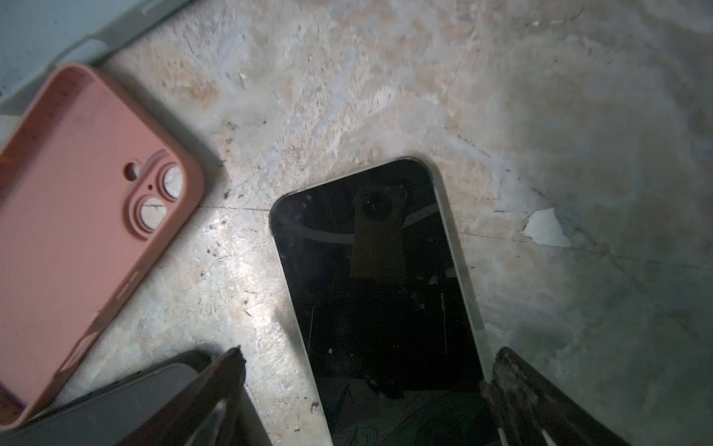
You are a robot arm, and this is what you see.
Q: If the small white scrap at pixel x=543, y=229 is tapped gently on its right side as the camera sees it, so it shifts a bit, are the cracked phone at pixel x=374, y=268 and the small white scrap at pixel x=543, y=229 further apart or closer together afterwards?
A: Closer together
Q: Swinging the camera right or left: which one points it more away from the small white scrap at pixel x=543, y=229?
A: Left
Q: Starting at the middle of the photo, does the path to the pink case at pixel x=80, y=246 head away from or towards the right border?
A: Away from
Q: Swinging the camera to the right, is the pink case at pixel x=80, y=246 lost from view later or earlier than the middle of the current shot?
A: Earlier
